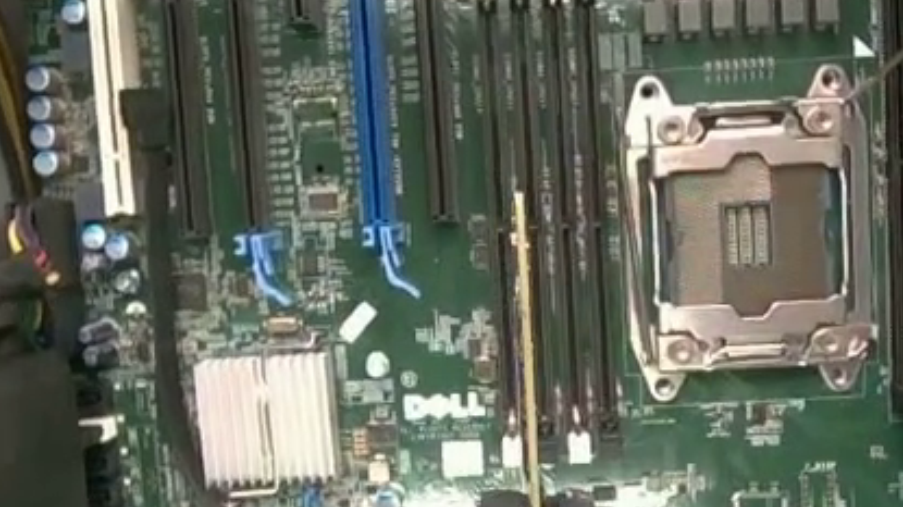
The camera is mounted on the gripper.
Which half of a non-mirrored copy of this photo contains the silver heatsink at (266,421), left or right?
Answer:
left
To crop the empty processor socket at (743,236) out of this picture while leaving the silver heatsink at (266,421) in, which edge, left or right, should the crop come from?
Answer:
right
